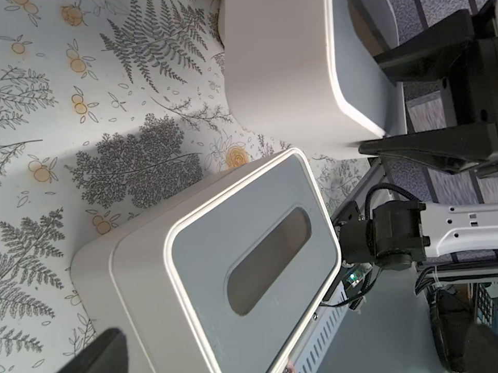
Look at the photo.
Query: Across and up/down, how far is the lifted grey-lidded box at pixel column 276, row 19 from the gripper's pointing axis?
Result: 0.3 inches left and 2.4 inches up
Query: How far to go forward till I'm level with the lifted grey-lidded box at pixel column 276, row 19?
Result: roughly 4.6 inches
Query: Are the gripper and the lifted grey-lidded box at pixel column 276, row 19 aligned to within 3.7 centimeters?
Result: no
